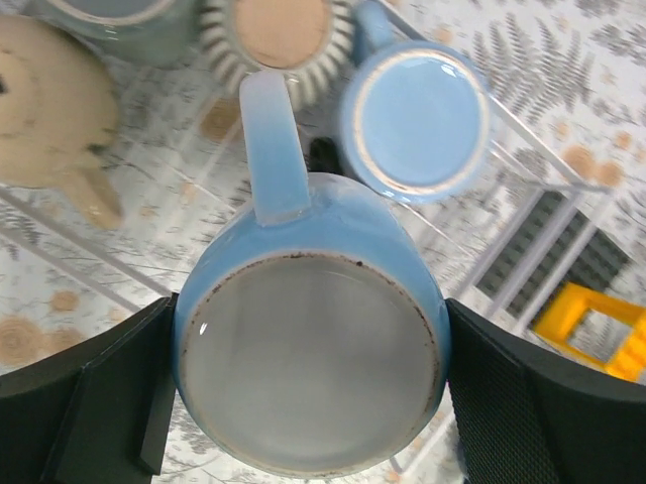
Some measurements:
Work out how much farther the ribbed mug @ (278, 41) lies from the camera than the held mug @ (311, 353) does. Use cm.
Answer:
About 15.2 centimetres.
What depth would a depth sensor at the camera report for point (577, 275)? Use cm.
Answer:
I'd say 45.5 centimetres.
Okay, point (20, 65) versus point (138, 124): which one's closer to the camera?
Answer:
Point (20, 65), by the look of it.
